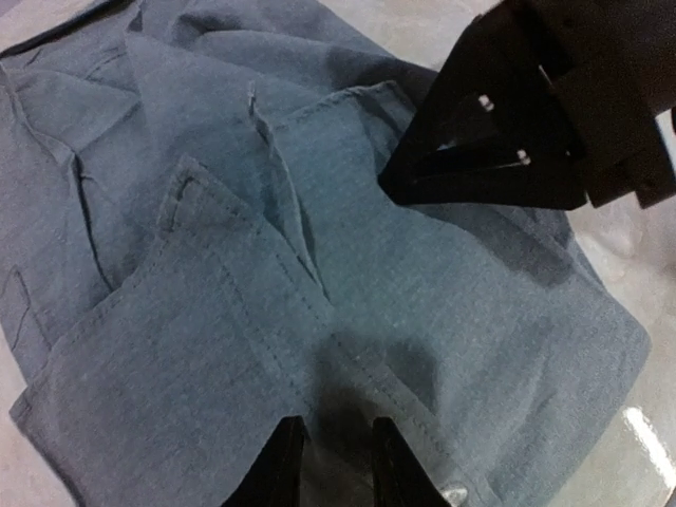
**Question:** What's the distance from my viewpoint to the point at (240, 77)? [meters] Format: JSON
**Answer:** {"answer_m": 0.177}

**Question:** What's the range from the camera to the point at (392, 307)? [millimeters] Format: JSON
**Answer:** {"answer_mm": 144}

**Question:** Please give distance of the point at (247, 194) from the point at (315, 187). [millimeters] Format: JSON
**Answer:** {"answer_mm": 31}

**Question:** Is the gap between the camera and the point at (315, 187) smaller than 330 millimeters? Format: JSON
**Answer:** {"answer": true}

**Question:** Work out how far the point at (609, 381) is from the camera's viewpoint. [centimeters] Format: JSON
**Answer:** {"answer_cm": 13.3}

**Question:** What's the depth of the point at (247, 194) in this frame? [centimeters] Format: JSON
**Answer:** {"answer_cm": 15.9}

